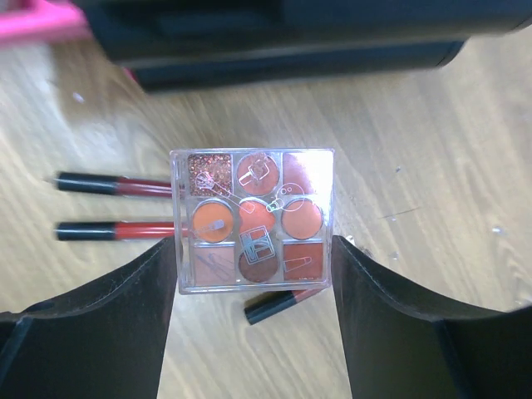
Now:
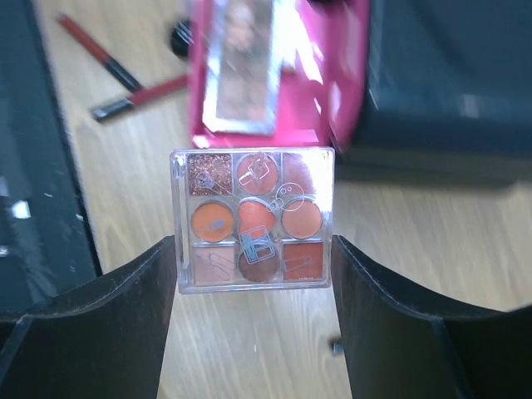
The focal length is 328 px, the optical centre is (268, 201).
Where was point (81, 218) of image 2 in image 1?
out of view
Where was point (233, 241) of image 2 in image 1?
moved
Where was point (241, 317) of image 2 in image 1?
hidden
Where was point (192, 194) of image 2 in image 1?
moved
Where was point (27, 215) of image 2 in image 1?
out of view
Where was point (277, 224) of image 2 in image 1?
moved
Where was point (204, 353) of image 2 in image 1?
hidden
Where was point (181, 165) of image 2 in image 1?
moved
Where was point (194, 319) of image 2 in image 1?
hidden
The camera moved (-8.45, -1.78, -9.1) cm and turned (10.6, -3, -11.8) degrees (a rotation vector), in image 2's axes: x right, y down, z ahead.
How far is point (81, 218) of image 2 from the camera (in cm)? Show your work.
Match in image 1: out of view, so can't triangulate
Estimated depth ≈ 31.8 cm
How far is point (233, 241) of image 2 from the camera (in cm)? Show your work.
Match in image 1: it moved, so can't triangulate
Estimated depth ≈ 14.9 cm
